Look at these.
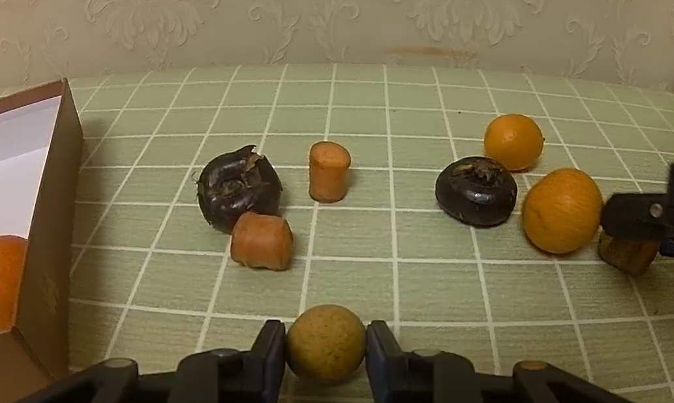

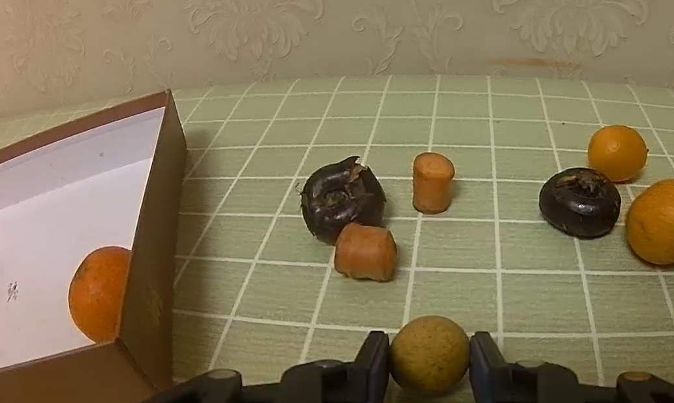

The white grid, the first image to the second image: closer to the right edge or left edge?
right edge

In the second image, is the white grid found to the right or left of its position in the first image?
right

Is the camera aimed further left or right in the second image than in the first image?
left

